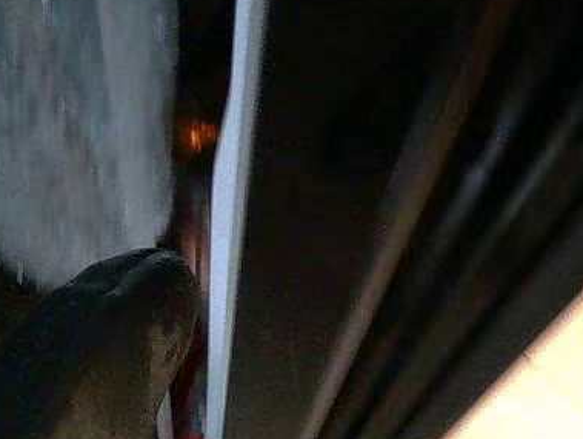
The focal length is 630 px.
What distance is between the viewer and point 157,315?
92 mm

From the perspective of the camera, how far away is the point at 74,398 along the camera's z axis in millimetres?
65

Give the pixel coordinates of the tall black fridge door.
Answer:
[365,188]

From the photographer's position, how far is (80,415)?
0.066 m

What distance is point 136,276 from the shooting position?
8.7cm

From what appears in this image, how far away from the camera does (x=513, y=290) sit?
0.437 feet

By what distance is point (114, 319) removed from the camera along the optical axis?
0.077 meters

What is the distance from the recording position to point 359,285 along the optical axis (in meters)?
0.136

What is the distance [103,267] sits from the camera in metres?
0.088
